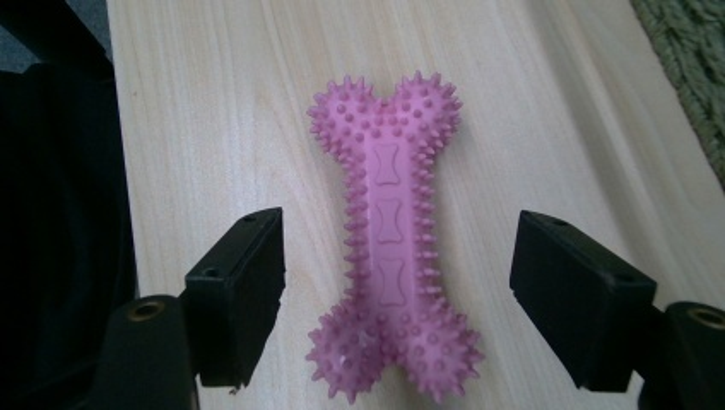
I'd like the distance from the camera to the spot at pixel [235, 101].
Somewhere near 18 cm.
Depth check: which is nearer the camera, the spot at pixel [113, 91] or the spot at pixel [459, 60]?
the spot at pixel [459, 60]
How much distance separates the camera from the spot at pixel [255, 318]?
Roughly 8 cm.
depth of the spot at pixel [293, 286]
Somewhere near 16 cm.
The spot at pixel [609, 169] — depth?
It's 15 cm away.
